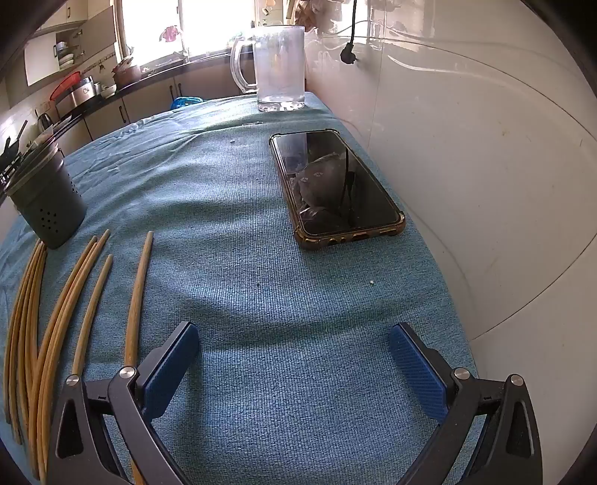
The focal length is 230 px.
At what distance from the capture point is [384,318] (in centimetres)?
11.5

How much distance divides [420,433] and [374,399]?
3.4cm

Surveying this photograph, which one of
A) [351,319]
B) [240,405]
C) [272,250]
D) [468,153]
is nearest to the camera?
[240,405]

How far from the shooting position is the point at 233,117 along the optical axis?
0.296 metres

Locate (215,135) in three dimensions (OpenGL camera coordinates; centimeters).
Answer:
(-10.1, 15.5, -25.1)

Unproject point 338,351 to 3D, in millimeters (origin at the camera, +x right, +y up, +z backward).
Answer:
(22, -47, -106)

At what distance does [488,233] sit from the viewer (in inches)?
7.77

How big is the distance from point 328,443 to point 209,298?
99 mm

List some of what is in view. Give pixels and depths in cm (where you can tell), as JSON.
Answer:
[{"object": "clear plastic jug", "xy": [276, 67]}, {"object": "dark grey perforated utensil holder", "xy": [49, 198]}, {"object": "phone", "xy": [336, 183], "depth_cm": 17.4}]

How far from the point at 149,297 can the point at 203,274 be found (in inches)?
1.57

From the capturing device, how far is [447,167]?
9.66 inches

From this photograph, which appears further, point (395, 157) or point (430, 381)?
point (395, 157)

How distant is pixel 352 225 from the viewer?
147mm

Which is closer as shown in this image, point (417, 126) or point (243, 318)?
point (243, 318)

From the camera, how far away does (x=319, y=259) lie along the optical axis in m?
0.139

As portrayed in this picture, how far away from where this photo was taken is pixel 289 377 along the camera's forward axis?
98 millimetres

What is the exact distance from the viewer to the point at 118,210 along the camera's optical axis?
174mm
